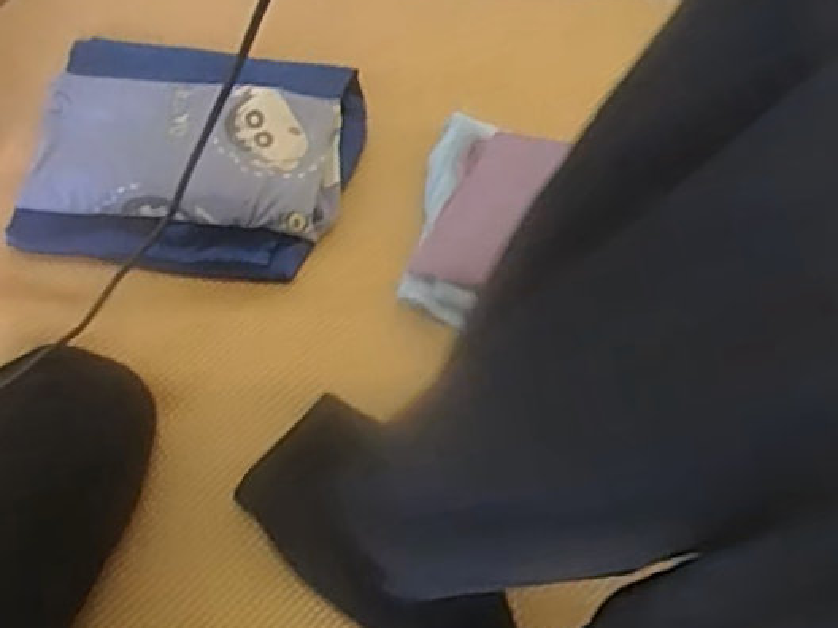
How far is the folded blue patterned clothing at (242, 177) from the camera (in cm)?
90.3
